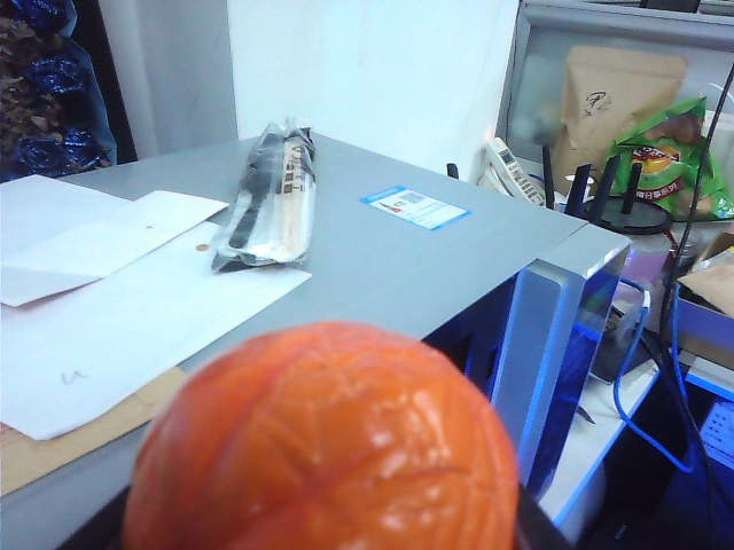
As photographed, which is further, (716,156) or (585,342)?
(716,156)

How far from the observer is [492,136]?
1.032 meters

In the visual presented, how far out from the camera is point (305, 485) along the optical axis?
0.068m

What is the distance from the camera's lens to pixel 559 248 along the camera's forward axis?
0.313m

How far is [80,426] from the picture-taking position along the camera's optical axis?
169mm

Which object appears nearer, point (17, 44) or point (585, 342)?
point (585, 342)

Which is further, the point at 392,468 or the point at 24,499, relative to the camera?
the point at 24,499

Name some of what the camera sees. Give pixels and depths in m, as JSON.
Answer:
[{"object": "wrapped packet", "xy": [271, 195], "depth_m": 0.325}, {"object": "orange", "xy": [327, 441], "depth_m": 0.072}]

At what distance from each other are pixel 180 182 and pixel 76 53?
9.64 inches

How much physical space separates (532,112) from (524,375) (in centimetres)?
96.4

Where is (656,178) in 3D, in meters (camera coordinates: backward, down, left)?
(-0.838, -0.157, -0.447)

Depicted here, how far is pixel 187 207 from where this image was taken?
315mm

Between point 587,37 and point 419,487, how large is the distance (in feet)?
3.769

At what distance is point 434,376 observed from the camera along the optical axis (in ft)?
0.286

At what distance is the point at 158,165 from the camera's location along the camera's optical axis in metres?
0.383

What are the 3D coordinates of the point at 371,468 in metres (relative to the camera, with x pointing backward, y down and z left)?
(-0.071, 0.026, 0.001)

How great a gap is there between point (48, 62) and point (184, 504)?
53.6 cm

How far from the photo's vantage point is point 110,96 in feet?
1.657
